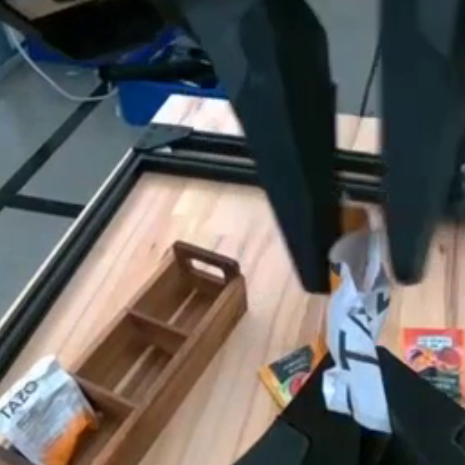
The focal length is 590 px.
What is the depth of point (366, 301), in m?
0.10
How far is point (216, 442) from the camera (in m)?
0.48
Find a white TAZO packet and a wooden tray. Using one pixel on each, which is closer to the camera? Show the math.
White TAZO packet: at (42, 415), depth ≈ 42.7 cm
Wooden tray: at (187, 308), depth ≈ 57.7 cm
Comparison: 42.7 < 57.7
Answer: white TAZO packet
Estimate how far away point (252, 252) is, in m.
0.64
